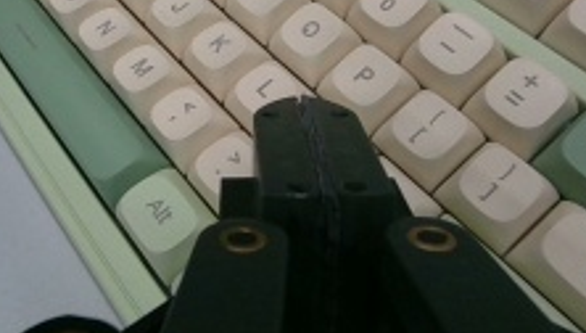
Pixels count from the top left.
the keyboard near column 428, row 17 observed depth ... 0.136 m
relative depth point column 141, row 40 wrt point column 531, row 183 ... 0.033 m
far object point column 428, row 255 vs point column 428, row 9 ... point column 428, row 9
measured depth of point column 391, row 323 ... 0.072 m
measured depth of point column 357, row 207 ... 0.075 m
